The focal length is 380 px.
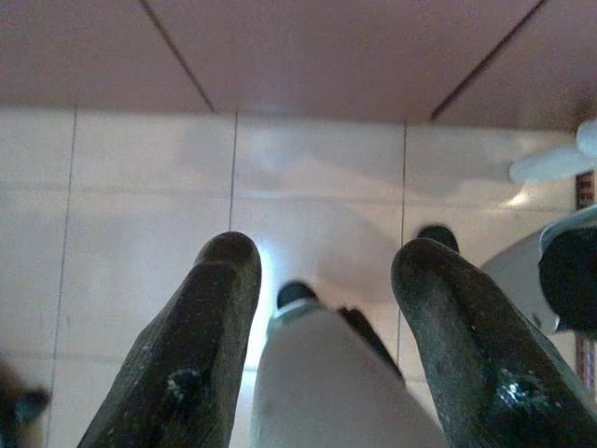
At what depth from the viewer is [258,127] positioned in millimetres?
653

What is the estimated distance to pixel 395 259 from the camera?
0.338 ft

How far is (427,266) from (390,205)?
0.569m

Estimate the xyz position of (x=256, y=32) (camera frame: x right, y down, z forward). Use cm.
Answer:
(-4.8, -20.6, 39.6)

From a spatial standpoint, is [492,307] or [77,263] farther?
[77,263]

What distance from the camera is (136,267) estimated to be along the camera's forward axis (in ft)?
2.125

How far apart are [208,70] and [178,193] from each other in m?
0.240

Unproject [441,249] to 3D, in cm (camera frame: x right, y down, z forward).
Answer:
(3.4, 0.6, 9.0)

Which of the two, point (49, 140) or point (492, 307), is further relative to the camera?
point (49, 140)

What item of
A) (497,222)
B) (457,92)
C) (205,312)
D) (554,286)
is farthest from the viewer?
(497,222)

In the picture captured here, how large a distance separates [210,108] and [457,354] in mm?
633

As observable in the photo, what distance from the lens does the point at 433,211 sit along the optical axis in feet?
2.087

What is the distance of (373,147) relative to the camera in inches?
25.34

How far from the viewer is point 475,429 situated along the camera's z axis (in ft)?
0.209

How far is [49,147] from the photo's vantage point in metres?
0.664

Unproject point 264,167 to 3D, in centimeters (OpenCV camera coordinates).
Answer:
(-6.4, -10.0, 65.1)

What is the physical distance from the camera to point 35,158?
664 millimetres

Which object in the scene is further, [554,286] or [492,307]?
[554,286]

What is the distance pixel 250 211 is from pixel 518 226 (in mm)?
455

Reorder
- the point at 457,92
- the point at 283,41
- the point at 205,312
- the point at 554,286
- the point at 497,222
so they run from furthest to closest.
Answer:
the point at 497,222 > the point at 457,92 > the point at 283,41 > the point at 554,286 > the point at 205,312

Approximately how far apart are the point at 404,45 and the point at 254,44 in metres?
0.166

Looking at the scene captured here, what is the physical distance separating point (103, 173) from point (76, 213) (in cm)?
8.6

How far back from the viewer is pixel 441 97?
536 mm
